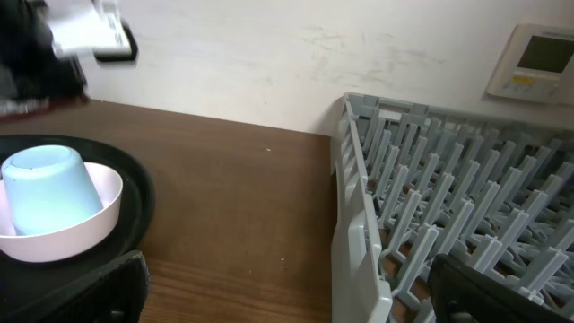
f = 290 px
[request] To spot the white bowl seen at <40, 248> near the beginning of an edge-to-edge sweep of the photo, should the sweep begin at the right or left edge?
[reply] left
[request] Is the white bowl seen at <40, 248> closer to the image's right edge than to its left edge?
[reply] no
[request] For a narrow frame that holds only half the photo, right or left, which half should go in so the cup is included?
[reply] left
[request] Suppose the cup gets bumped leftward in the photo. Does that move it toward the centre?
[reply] no
